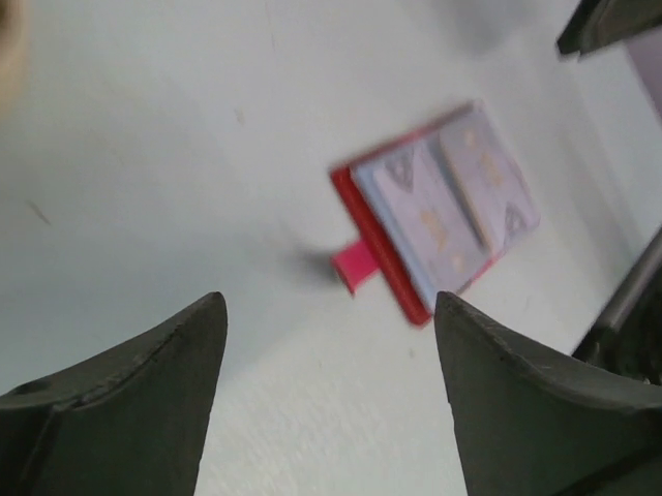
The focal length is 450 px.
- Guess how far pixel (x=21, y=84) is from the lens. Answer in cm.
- Around 18.3 centimetres
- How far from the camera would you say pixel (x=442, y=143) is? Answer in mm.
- Around 293 millimetres
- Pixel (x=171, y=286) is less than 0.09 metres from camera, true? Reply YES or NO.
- NO
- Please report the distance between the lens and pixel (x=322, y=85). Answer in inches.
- Around 10.6 inches
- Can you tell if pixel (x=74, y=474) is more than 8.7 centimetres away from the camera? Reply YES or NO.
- NO
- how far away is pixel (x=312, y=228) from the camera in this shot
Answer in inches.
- Around 9.5 inches
